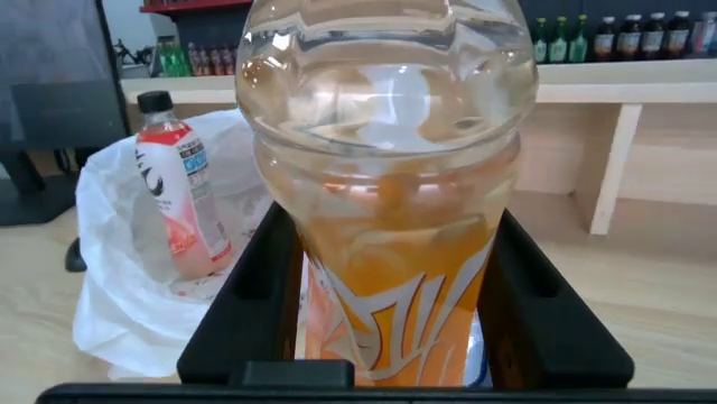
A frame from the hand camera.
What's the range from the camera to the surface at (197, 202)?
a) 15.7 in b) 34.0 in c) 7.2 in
a

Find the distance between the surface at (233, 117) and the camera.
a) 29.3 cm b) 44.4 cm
b

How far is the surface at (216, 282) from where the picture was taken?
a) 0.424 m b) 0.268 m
a

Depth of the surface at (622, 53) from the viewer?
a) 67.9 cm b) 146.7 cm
b

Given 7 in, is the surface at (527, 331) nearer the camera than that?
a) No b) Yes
b

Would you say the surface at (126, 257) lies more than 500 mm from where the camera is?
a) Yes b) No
b

